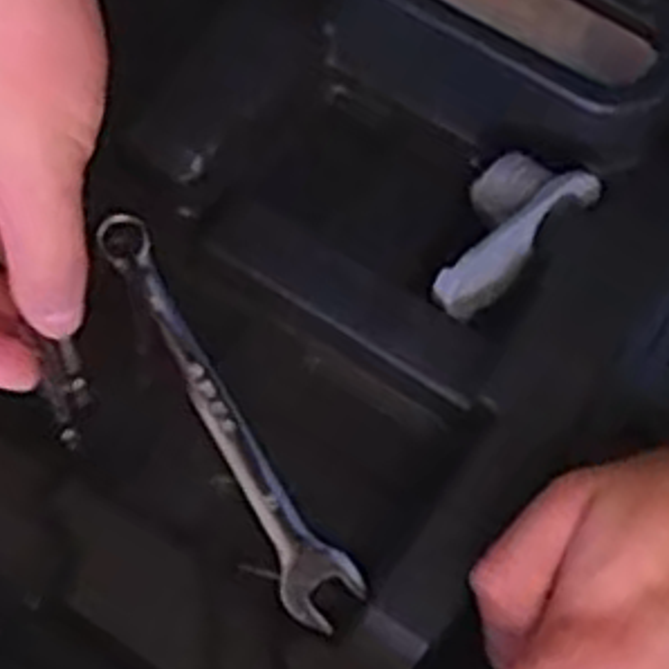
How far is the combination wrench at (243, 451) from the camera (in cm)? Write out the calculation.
Edge pixels: (95, 240), (334, 627)
Actual size across the line of sight ≈ 14.6 cm
Size in the image = √((334 − 95)² + (627 − 240)²) = 455 px
Focal length ≈ 1300 px
Distance from the camera = focal length × actual size ÷ size in the image = 1300 × 14.6 ÷ 455 = 41.7 cm
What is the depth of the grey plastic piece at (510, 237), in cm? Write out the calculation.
Edge pixels: (587, 170), (446, 313)
Actual size across the line of sight ≈ 6.7 cm
Size in the image = √((587 − 446)² + (313 − 170)²) = 201 px
Distance from the camera = focal length × actual size ÷ size in the image = 1300 × 6.7 ÷ 201 = 43.3 cm
